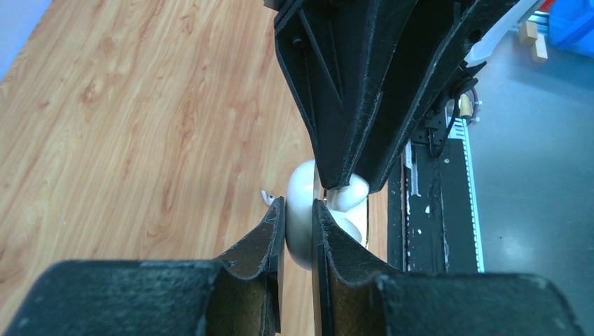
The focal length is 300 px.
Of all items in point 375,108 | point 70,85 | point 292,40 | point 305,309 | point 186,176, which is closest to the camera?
point 375,108

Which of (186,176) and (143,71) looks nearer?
(186,176)

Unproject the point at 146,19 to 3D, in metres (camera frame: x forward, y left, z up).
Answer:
(0.618, 0.322, 0.311)

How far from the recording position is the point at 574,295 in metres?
0.493

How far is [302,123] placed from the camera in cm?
56.4

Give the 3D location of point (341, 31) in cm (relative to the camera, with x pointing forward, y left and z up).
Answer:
(12.5, -1.6, 5.8)

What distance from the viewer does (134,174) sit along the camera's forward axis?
1.618ft

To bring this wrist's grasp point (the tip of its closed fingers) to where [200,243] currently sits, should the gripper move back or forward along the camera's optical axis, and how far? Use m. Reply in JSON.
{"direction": "forward", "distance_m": 0.314}

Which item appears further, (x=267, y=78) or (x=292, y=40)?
(x=267, y=78)

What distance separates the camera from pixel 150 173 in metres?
0.497

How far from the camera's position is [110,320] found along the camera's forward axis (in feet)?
0.098

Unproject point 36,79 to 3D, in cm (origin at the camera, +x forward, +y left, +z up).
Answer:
(53.8, 47.8, 16.4)

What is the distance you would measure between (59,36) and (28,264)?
16.86 inches

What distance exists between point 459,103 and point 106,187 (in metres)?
0.661

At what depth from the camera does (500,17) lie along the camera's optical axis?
12.3 centimetres

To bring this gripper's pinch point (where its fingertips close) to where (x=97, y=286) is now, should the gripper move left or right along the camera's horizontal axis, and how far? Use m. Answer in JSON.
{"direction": "left", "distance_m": 0.021}

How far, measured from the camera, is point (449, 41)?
0.395 feet

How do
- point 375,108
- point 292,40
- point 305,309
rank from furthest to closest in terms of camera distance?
point 305,309, point 292,40, point 375,108

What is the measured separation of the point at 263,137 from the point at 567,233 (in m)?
0.571

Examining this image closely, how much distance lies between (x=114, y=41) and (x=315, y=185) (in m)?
0.639

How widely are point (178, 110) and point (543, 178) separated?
2.286ft

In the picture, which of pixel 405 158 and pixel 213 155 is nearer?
pixel 213 155

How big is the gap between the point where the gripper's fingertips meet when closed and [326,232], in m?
0.049

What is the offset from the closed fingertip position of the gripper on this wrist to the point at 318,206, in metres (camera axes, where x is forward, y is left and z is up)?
(-0.017, -0.008, 0.002)

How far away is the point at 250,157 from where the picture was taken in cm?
52.7

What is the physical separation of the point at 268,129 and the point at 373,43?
454mm

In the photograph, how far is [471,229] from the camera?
1.696ft
